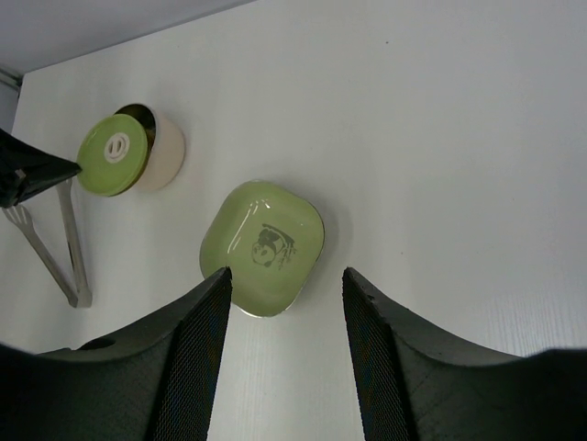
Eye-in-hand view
Estimate how far from the lens pixel (56, 320) is. Round it.
56 cm
Find the difference in distance from the camera, pixel (219, 81) versus pixel (422, 116). Round it.
13 cm
dist pixel (56, 320) to pixel (576, 179)? Round it.
71 cm
